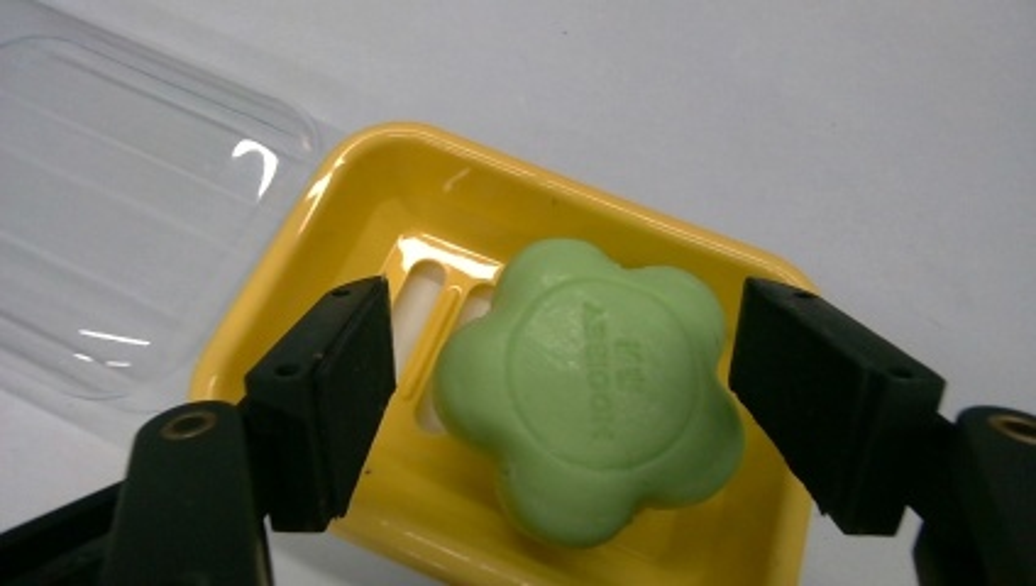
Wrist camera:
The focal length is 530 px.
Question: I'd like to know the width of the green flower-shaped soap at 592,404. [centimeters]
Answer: 5.7 cm

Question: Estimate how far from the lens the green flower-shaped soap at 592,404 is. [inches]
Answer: 4.0 in

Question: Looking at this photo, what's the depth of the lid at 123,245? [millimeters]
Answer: 155 mm

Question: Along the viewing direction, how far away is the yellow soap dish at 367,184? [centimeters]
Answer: 13.6 cm

